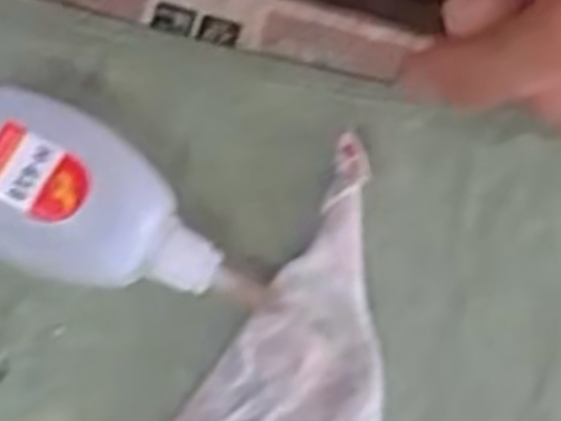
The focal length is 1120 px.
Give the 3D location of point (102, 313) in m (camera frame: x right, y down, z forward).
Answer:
(-0.050, 0.029, 0.331)

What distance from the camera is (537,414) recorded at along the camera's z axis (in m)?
0.32

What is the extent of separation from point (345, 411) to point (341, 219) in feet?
0.17

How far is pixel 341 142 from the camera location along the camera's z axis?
0.33 metres

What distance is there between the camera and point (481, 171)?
32.7cm

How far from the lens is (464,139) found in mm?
328

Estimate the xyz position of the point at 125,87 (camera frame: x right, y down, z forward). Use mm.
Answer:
(-46, -37, 339)

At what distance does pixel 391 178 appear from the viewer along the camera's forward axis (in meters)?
0.33

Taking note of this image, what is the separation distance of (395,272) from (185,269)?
0.06 metres

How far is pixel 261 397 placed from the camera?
1.044 feet

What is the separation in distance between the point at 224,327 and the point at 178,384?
20 mm

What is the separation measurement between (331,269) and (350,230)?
0.01 m

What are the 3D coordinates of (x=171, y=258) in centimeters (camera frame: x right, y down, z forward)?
(-2.9, 1.3, 31.4)

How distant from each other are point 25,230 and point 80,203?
17mm

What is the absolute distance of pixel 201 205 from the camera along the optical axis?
333 millimetres

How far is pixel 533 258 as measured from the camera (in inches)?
12.72

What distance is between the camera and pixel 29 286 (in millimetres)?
335
